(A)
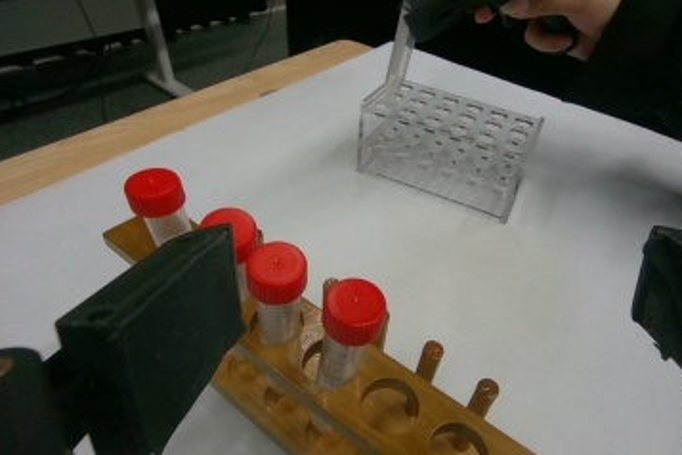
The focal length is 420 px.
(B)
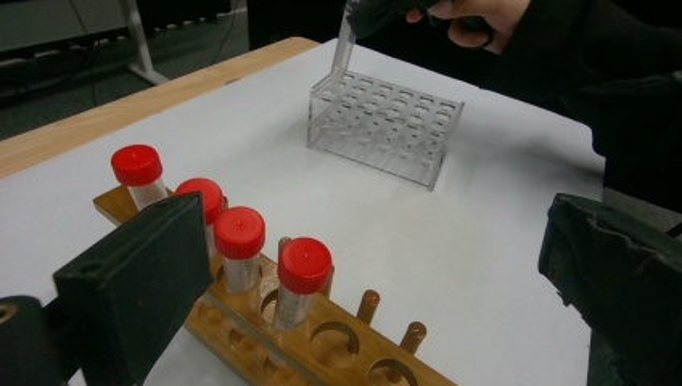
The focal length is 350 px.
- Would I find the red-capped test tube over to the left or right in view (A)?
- left
